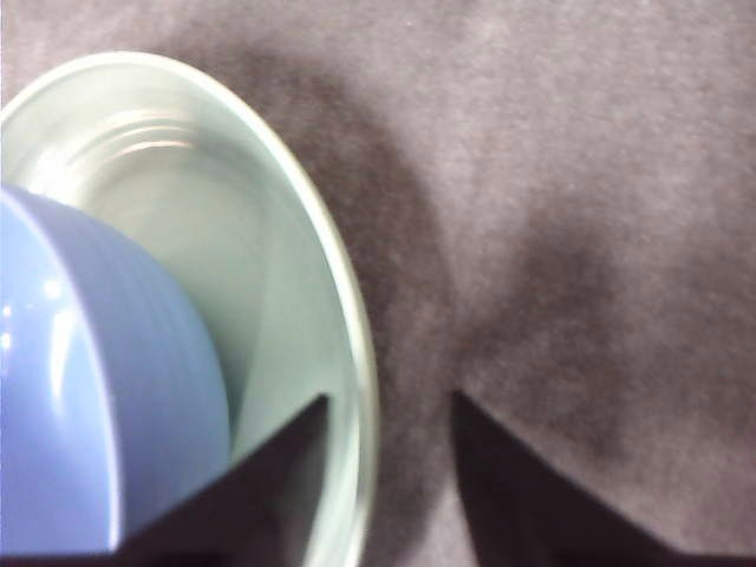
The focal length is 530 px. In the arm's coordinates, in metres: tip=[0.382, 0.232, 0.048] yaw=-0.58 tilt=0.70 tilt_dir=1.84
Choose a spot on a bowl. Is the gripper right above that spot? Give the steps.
Bowl: at (113, 410)
Going straight down, the gripper lands at: (422, 401)
Offset right in the image ≈ -0.033 m
Offset up in the image ≈ 0.003 m
Image right, in the arm's axes = (cos(yaw), sin(yaw)) = (cos(-0.58), sin(-0.58)) = (0.836, -0.548)
Image up, in the arm's axes = (-sin(yaw), cos(yaw)) = (0.548, 0.836)
Move = offset right * image right + offset up * image up = -0.033 * (0.836, -0.548) + 0.003 * (0.548, 0.836) = (-0.026, 0.021) m
Target = tip + move = (0.382, 0.232) + (-0.026, 0.021) = (0.356, 0.253) m
Length of the move = sqrt((-0.026)^2 + 0.021^2) = 0.033 m
Lined up (within 0.02 m)? 0.033 >= 0.02, so no
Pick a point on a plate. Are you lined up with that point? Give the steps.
Plate: at (137, 141)
Going straight down, the gripper lands at: (422, 401)
Offset right in the image ≈ -0.098 m
Offset up in the image ≈ 0.079 m
Image right, in the arm's axes = (cos(yaw), sin(yaw)) = (cos(-0.58), sin(-0.58)) = (0.836, -0.548)
Image up, in the arm's axes = (-sin(yaw), cos(yaw)) = (0.548, 0.836)
Move = offset right * image right + offset up * image up = -0.098 * (0.836, -0.548) + 0.079 * (0.548, 0.836) = (-0.039, 0.120) m
Target = tip + move = (0.382, 0.232) + (-0.039, 0.120) = (0.343, 0.352) m
Length of the move = sqrt((-0.039)^2 + 0.120^2) = 0.126 m
Lined up (within 0.02 m)? 0.126 >= 0.02, so no
